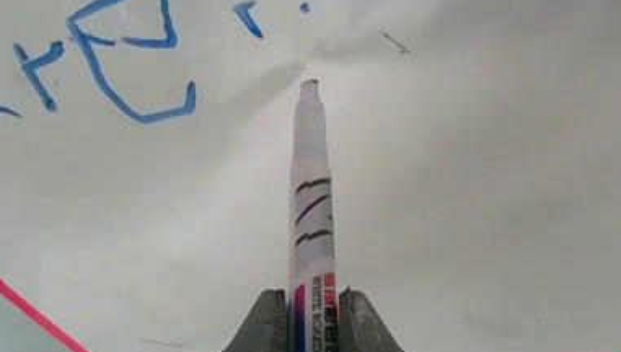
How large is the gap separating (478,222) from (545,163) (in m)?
0.037

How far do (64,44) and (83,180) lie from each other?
60 millimetres

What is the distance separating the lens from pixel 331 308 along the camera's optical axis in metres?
0.127

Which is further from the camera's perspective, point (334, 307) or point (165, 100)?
point (165, 100)

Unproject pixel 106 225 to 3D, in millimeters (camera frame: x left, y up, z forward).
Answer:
(77, -19, 264)

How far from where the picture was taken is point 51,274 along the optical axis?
0.289 m

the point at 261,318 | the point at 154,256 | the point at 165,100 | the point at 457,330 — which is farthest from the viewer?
the point at 457,330

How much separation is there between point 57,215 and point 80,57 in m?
0.081

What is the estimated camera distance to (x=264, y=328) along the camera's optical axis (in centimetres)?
11.4

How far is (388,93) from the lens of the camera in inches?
8.41

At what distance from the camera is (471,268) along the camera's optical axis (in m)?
0.286

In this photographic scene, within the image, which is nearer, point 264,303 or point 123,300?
point 264,303

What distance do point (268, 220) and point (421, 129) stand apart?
70 millimetres

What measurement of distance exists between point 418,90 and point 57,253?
0.159m

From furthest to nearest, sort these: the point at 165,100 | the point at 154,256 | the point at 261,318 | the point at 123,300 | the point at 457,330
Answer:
the point at 457,330 → the point at 123,300 → the point at 154,256 → the point at 165,100 → the point at 261,318

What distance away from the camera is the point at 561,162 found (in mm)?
237

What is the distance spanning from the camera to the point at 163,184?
0.246 meters

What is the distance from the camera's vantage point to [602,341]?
0.337m

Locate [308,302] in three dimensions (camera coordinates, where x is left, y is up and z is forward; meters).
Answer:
(0.000, -0.024, 0.129)

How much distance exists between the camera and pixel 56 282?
0.294 meters

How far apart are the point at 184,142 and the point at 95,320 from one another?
0.130 metres

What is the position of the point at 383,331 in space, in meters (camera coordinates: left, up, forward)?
(-0.012, -0.025, 0.113)

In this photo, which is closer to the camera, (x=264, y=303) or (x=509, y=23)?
(x=264, y=303)
